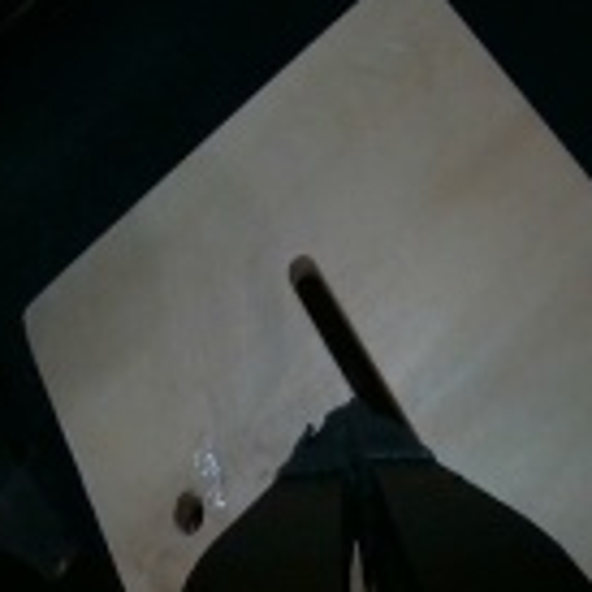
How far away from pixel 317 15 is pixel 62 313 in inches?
8.38

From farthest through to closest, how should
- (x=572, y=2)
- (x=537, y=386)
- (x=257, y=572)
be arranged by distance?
(x=572, y=2) > (x=537, y=386) > (x=257, y=572)

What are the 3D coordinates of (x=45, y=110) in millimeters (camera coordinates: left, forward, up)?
(136, 379, 75)

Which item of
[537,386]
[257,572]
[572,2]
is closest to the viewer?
[257,572]

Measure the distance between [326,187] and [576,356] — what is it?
0.250ft

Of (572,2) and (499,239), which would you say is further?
(572,2)

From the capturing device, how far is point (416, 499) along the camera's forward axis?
0.326 feet

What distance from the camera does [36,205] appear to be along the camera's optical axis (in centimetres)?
35.6

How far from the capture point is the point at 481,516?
9.3cm

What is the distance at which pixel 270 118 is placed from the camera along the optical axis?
0.682 ft

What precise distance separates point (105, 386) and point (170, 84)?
206 mm

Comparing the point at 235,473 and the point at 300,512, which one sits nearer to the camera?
the point at 300,512

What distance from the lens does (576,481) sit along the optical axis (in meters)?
0.15

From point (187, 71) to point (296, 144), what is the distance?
0.18 meters

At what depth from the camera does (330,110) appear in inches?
8.04

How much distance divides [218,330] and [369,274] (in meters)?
0.04

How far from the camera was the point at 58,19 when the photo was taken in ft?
1.32

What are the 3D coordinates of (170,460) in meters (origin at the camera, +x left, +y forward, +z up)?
(0.033, 0.178, -0.032)

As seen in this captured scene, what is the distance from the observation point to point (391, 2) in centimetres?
21.3

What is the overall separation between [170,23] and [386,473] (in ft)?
1.04

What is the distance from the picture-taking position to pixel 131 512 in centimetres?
17.6

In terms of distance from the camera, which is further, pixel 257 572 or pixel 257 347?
pixel 257 347

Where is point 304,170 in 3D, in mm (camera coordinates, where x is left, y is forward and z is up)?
(-3, 199, 27)
